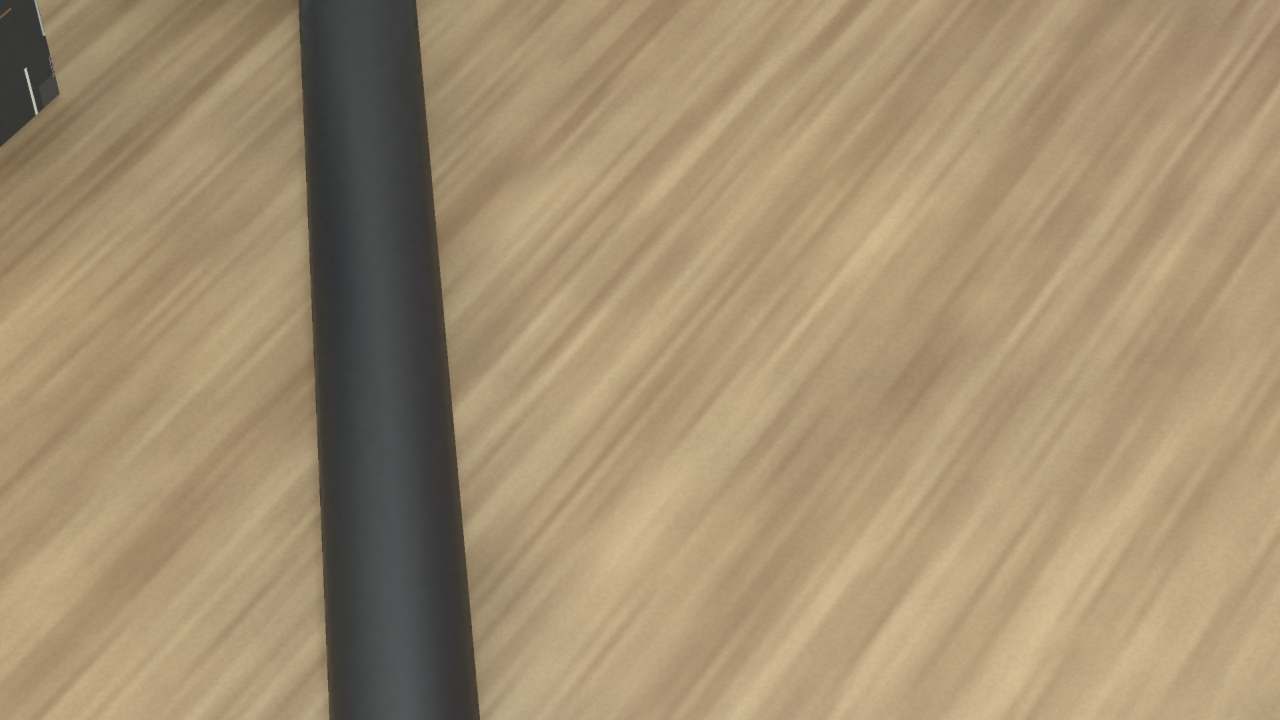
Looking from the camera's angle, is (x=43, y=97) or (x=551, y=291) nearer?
(x=551, y=291)

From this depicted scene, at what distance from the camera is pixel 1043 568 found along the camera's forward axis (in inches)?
19.54

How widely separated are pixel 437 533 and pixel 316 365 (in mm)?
53

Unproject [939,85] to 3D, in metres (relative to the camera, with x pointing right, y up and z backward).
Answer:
(0.063, 0.058, -0.587)

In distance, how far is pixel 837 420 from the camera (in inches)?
20.57

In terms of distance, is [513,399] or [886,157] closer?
[513,399]

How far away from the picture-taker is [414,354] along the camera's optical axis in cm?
50.5

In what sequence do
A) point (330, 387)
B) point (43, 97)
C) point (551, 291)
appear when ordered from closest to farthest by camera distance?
point (330, 387) < point (551, 291) < point (43, 97)

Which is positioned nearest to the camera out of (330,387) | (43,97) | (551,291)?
(330,387)

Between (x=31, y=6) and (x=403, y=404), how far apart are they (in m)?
0.140

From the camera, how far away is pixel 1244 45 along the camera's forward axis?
592 millimetres

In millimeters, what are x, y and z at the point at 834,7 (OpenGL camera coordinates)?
(43, 77, -605)

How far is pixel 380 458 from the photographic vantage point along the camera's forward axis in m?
0.486

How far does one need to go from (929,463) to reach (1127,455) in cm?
3.7

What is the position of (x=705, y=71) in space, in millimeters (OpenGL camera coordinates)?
(14, 62, -592)

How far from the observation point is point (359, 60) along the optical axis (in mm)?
559

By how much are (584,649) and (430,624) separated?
0.119 feet

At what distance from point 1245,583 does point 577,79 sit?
18.6 centimetres

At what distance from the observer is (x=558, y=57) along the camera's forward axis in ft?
1.959

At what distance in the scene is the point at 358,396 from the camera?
49.7cm

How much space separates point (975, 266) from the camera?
1.802 feet

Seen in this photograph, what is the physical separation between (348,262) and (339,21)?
70mm
